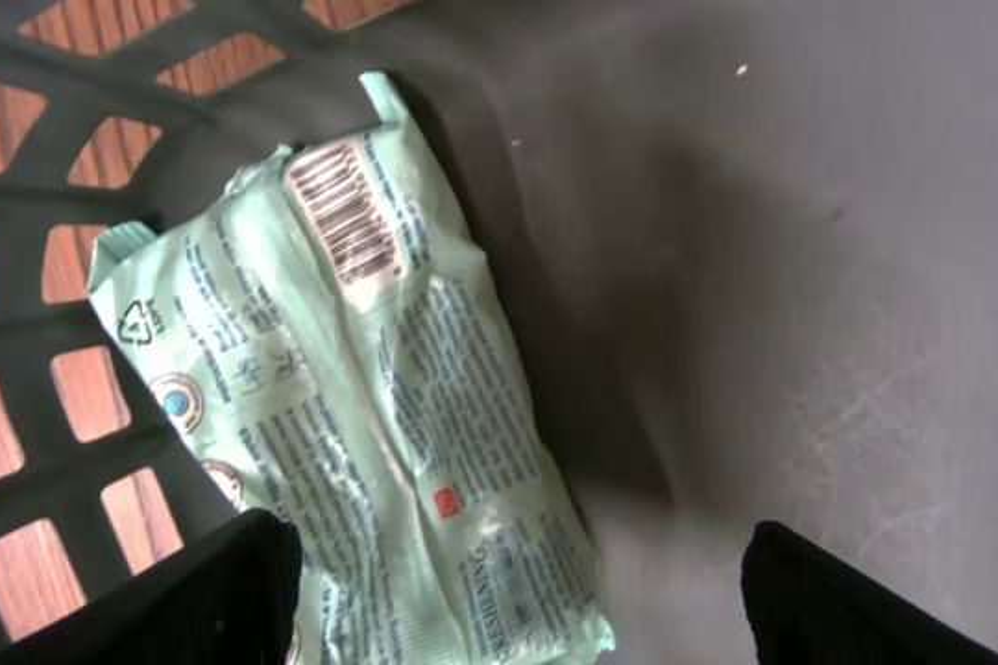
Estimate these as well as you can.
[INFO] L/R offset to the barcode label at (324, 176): left 0.03 metres
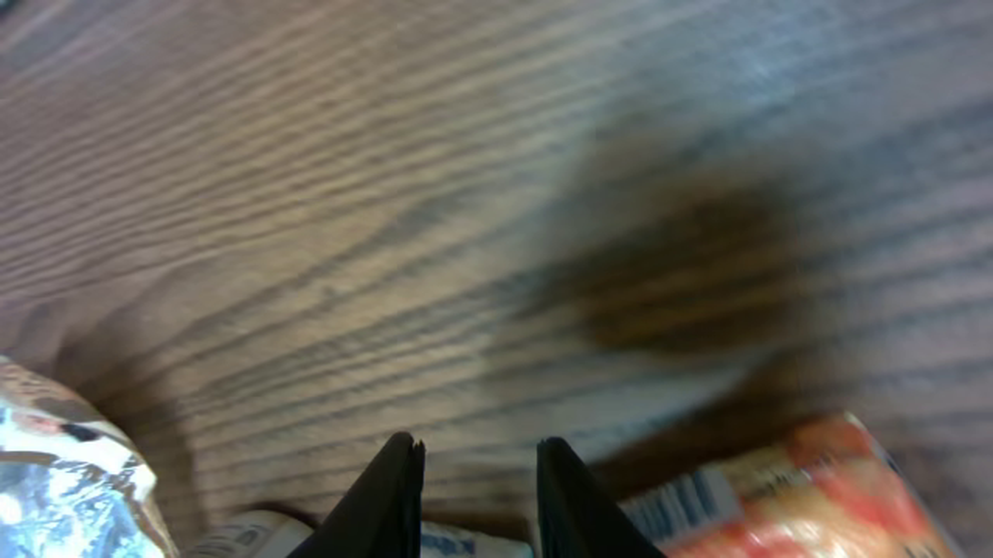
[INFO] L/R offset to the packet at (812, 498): right 0.06 metres
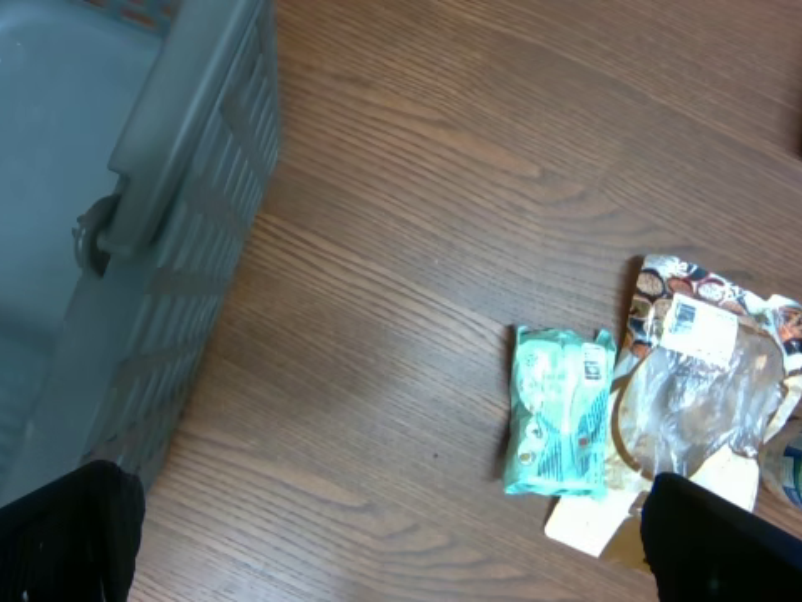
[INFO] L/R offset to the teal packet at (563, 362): right 0.13 metres
